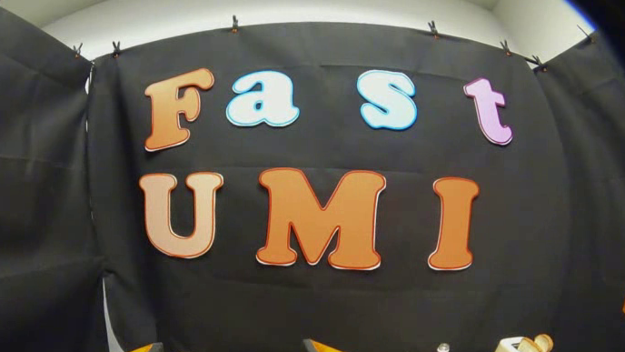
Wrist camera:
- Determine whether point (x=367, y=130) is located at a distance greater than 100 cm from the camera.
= No.
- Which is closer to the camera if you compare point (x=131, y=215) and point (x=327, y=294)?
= point (x=327, y=294)
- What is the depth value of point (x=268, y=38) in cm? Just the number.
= 95.1
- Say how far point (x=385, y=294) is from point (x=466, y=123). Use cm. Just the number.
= 66.1
